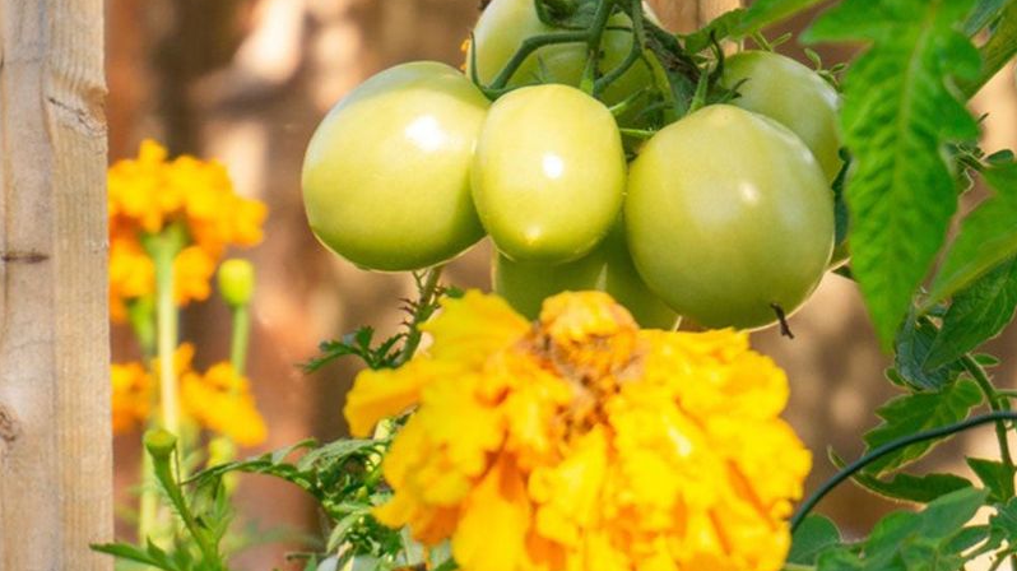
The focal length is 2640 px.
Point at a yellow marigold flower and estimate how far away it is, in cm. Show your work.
Pixel: (586, 462)
Endpoints: (346, 405), (789, 507)
Size in the image = √((789 − 346)² + (507 − 405)²) = 455 px
Physical size ≈ 9.3 cm
Depth = focal length × physical size / size in the image = 2640 × 9.3 / 455 = 54.0 cm
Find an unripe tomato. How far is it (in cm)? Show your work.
Pixel: (729, 218)
Endpoints: (686, 116), (772, 321)
Size in the image = √((772 − 686)² + (321 − 116)²) = 222 px
Physical size ≈ 5.2 cm
Depth = focal length × physical size / size in the image = 2640 × 5.2 / 222 = 61.8 cm
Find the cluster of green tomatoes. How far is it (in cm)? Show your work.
Pixel: (586, 168)
Endpoints: (312, 139), (831, 193)
Size in the image = √((831 − 312)² + (193 − 139)²) = 522 px
Physical size ≈ 12.3 cm
Depth = focal length × physical size / size in the image = 2640 × 12.3 / 522 = 62.2 cm
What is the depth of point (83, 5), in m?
0.649
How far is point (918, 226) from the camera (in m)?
0.489
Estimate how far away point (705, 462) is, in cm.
53.5
